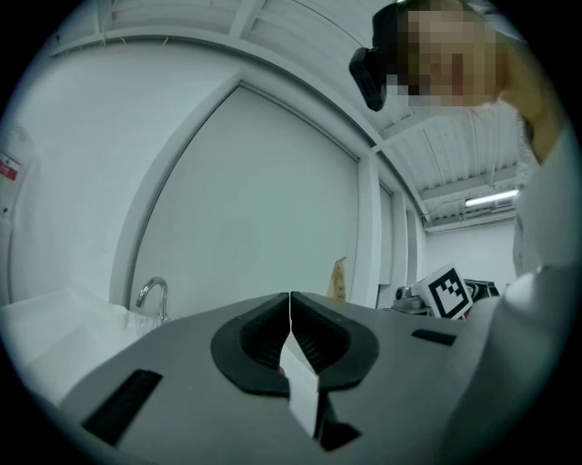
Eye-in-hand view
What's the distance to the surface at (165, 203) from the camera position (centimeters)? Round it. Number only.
51
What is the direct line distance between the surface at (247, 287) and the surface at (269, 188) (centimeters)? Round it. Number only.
59
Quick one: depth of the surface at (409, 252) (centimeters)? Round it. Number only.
212
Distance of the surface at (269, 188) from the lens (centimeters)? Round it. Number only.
82
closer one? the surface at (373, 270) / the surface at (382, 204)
surface at (373, 270)
